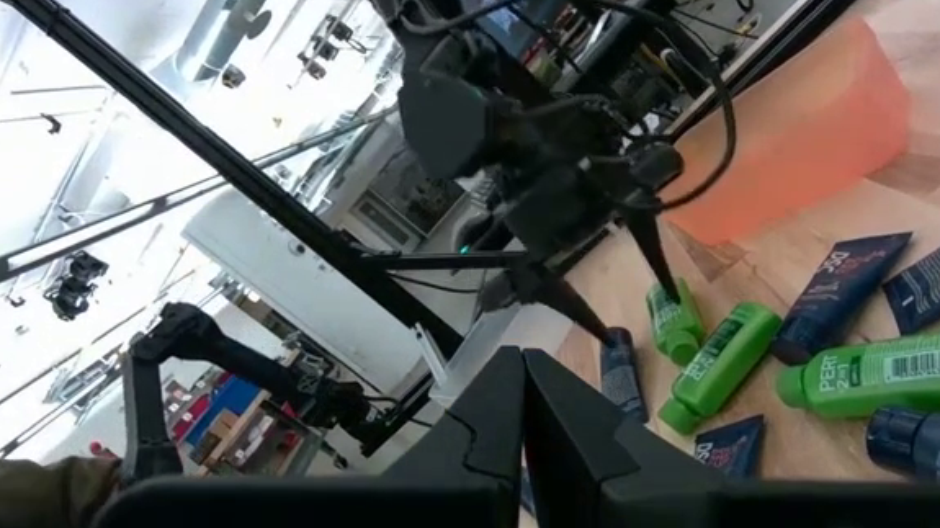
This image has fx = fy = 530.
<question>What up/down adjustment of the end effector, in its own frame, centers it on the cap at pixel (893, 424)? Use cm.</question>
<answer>8.1 cm down.</answer>
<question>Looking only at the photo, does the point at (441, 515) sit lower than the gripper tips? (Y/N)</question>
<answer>Y.</answer>
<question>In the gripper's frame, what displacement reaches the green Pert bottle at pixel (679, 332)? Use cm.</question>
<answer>14.7 cm right; 12.5 cm down; 26.6 cm forward.</answer>
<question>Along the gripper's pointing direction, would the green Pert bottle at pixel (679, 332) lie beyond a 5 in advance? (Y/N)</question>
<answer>Y.</answer>
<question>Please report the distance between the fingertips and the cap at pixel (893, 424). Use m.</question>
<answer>0.208 m.</answer>
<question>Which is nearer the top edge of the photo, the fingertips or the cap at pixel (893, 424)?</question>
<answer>The fingertips.</answer>
